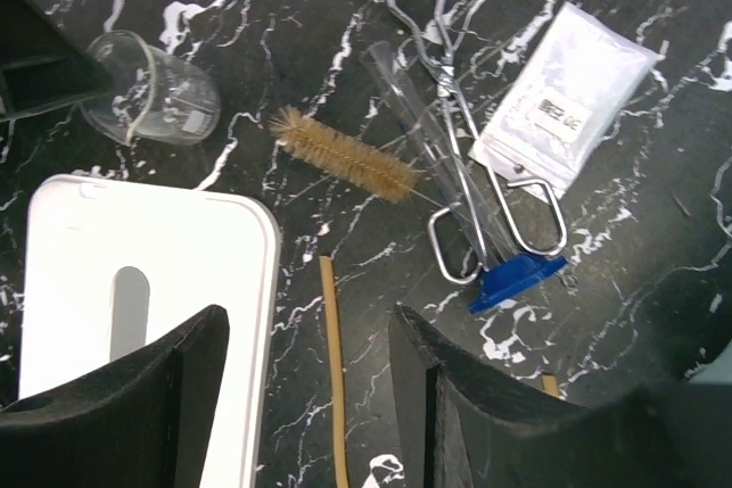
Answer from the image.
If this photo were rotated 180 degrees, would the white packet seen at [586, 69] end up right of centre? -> No
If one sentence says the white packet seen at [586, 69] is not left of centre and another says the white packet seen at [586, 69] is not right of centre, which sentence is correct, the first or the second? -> The first
